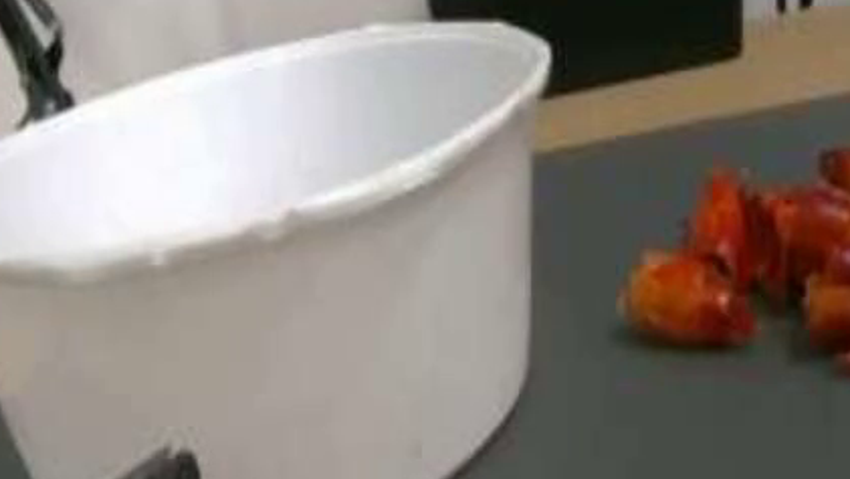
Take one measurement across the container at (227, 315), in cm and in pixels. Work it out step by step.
Real size ~ 17.2 cm
Edge pixels: (2, 409), (530, 190)
Size in pixels = sqrt((530 - 2)**2 + (409 - 190)**2) = 572 px
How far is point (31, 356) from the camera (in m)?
0.280
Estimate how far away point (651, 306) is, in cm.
38.5
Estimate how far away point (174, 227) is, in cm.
44.7
